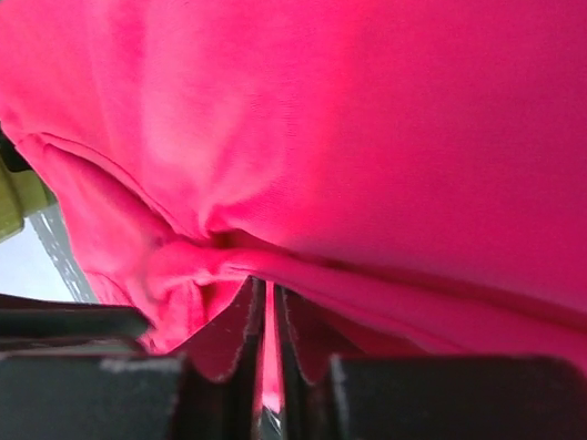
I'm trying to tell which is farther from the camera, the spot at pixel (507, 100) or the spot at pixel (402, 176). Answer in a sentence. Between the spot at pixel (402, 176) and the spot at pixel (507, 100), the one that lies farther from the camera is the spot at pixel (402, 176).
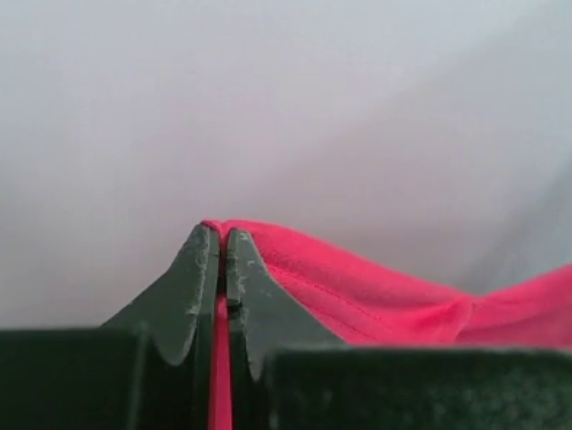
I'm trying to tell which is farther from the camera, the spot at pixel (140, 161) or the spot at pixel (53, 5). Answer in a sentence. Between the spot at pixel (53, 5) and the spot at pixel (140, 161), the one that lies farther from the camera is the spot at pixel (140, 161).
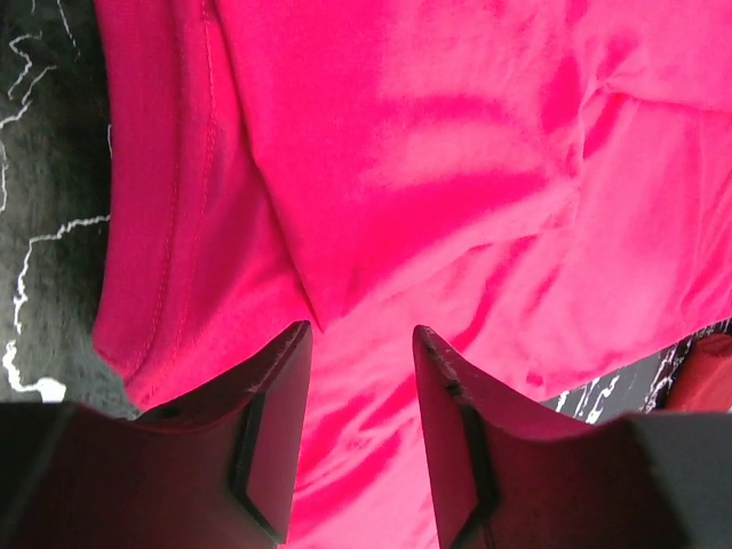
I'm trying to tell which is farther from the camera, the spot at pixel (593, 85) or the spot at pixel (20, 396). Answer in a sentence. Between the spot at pixel (20, 396) and the spot at pixel (593, 85), the one that lies farther from the camera is the spot at pixel (593, 85).
